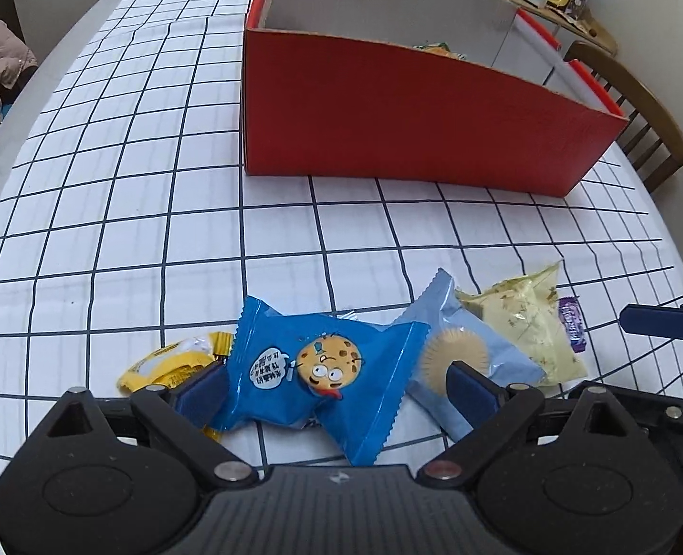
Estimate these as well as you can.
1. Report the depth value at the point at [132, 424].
Around 80 millimetres.
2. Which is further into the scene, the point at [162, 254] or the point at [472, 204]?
The point at [472, 204].
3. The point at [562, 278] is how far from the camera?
Around 239 millimetres.
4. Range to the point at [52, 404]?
Around 139 millimetres.
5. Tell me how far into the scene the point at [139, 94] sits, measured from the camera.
Around 256 millimetres.
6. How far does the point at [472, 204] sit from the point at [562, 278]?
Around 93 millimetres.
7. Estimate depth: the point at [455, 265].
Around 225 millimetres.
